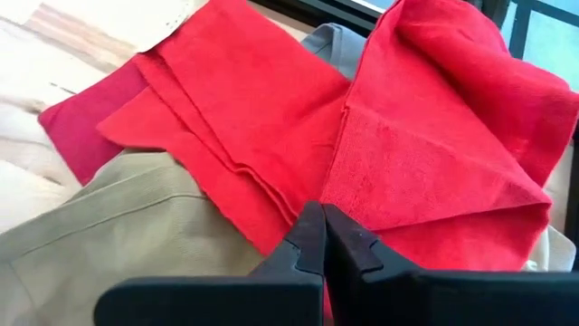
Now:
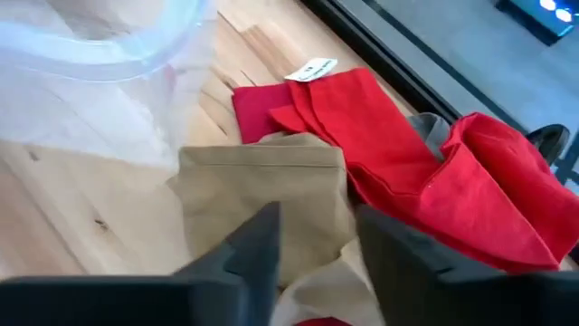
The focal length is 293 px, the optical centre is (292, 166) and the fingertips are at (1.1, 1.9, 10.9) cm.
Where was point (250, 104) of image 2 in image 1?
[71, 126]
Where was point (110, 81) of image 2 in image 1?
out of view
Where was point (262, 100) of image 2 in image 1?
[88, 111]
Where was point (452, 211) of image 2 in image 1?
[382, 173]
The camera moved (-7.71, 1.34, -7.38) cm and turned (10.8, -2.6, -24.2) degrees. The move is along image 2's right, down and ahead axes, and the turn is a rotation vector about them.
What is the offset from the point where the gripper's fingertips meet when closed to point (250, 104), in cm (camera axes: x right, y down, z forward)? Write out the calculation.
In image 1: (71, 126)
Lens distortion: small
Corrected for the turn = (71, 126) rotated by (-10.8, 2.6, 24.2) degrees = (120, 101)
Parallax in x = 120 − 250 = -130 px
Pixels from centre = 120 − 292 = -172 px
Depth = (focal length × move right − pixels from centre × move ahead) / parallax = (293 × (-7.71) − (-172) × (-7.38)) / (-130) = (-2259.03 − 1269.36) / (-130) = -3528.39 / (-130) = 27.1 cm
Right of the camera = (x − centre x) × depth / focal length = (250 − 292) × 27.1 / 293 = -3.9 cm
Down from the camera = (y − centre y) × depth / focal length = (104 − 166) × 27.1 / 293 = -5.7 cm
From the fingertips = (right, down, depth) − fingertips = (-3.9, -5.7, 27.1) − (1.1, 1.9, 10.9) = (-5.0, -7.6, 16.2) cm
Would closing now pinch that exact spot? no
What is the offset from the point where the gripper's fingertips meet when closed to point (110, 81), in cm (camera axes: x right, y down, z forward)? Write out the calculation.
In image 1: out of view, so can't triangulate
Depth by eye ≈ 11.2 cm
Right of the camera = (x − centre x) × depth / focal length = (110 − 292) × 11.2 / 293 = -7.0 cm
Down from the camera = (y − centre y) × depth / focal length = (81 − 166) × 11.2 / 293 = -3.2 cm
From the fingertips = (right, down, depth) − fingertips = (-7.0, -3.2, 11.2) − (1.1, 1.9, 10.9) = (-8.1, -5.1, 0.3) cm
Would closing now pinch that exact spot? no
